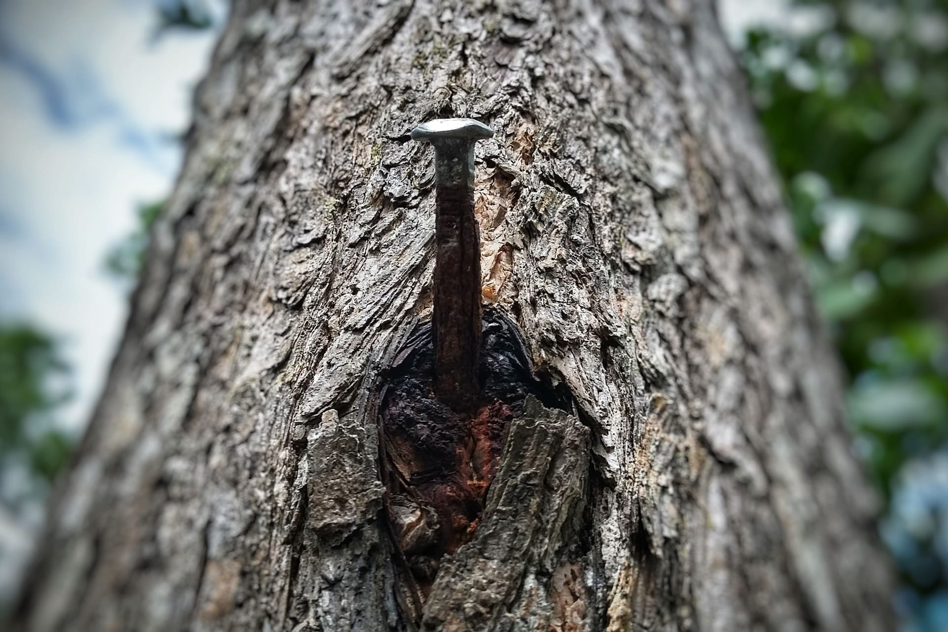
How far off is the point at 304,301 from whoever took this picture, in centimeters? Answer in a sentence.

The point at 304,301 is at a depth of 37.4 cm.

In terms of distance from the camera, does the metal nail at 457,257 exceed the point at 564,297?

No

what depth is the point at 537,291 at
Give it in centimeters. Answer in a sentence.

The z-distance from the camera to the point at 537,291 is 35.0 cm.

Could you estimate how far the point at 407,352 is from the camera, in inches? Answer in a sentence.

The distance between the lens and the point at 407,352 is 13.1 in.

